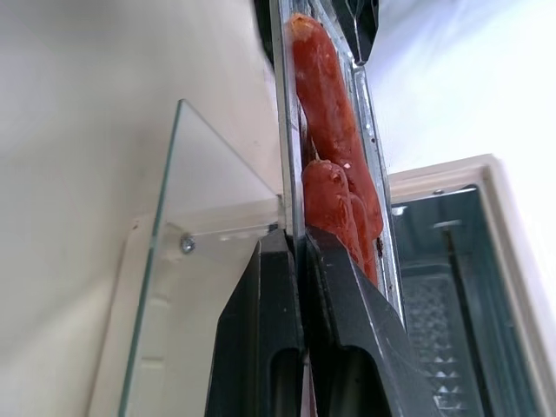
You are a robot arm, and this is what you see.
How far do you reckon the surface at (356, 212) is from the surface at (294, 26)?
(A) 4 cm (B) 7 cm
(B)
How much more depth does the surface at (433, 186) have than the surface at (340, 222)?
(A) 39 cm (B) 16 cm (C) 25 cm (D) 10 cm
(B)
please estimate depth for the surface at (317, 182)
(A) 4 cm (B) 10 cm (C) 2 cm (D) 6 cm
(B)
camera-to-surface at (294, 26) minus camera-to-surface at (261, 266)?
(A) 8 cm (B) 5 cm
(B)
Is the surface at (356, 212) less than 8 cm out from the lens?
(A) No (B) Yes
(A)
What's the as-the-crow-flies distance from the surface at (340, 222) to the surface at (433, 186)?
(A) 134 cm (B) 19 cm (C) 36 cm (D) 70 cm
(B)
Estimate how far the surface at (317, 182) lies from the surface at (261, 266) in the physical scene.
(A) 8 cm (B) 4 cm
(B)
